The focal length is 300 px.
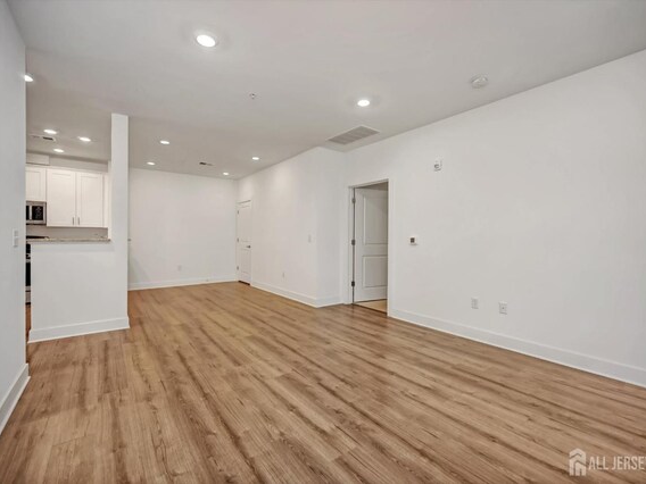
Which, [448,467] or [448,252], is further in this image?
[448,252]

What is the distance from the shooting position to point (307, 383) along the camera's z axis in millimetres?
2429

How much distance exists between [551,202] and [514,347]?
151 centimetres

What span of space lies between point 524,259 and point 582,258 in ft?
1.52

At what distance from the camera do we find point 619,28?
2.15m

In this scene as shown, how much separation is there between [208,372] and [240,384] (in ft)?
1.33

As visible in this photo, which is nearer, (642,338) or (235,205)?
(642,338)

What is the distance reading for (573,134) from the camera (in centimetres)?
274

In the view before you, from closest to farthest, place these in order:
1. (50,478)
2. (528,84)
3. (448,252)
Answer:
(50,478) → (528,84) → (448,252)

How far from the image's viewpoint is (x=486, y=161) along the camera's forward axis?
3.38 metres

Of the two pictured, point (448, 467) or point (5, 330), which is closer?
point (448, 467)

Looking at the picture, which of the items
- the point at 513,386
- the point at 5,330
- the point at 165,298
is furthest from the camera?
the point at 165,298

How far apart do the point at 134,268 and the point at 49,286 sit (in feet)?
11.1

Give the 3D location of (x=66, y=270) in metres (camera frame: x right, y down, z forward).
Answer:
(-3.00, 0.34, 3.52)

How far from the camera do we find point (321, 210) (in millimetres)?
5149

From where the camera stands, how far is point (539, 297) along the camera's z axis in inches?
116

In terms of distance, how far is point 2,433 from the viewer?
1.78 meters

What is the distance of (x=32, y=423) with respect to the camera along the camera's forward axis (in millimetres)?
1884

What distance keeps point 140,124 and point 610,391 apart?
5752 mm

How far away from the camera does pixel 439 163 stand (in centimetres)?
386

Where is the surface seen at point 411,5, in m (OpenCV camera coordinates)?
(0.57, -1.55, 1.95)

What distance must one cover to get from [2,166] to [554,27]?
3848 millimetres

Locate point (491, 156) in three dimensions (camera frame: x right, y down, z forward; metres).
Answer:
(1.89, -0.96, 3.33)
